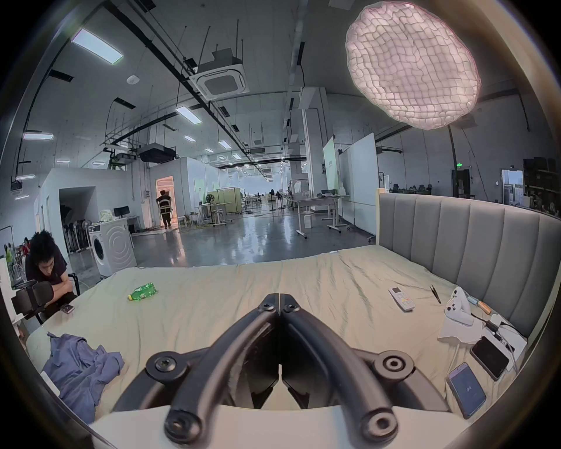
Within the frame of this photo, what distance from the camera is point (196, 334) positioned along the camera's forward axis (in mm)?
410

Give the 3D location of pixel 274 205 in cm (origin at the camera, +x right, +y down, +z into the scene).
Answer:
(-26.9, -83.3, 702.1)

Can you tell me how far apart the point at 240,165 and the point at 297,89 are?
4.022 metres

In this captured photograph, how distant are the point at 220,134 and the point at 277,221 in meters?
4.956

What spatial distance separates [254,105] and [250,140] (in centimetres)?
211.6

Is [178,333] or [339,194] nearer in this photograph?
[178,333]

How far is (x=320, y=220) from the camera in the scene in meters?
4.628

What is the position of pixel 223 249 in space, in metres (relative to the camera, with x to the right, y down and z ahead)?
(-1.070, 0.459, 2.968)

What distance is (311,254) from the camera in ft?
7.542

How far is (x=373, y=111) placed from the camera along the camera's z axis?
5.725 meters

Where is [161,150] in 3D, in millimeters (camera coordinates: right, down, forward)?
(-4738, -2953, 5061)

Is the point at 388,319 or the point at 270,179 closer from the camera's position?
the point at 388,319

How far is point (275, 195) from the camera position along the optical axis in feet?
22.942

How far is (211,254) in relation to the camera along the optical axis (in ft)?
9.013

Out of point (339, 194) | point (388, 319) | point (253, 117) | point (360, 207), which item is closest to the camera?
point (388, 319)

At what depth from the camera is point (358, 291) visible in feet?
1.885

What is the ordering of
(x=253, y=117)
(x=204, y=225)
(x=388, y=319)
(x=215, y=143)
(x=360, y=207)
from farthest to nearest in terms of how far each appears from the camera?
(x=215, y=143) > (x=253, y=117) > (x=204, y=225) > (x=360, y=207) > (x=388, y=319)

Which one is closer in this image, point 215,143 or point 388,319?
point 388,319

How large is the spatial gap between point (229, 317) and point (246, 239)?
3047mm

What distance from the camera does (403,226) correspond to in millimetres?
743

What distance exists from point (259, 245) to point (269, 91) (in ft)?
18.889

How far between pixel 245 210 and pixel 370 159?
549.0cm

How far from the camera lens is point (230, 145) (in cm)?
705.4
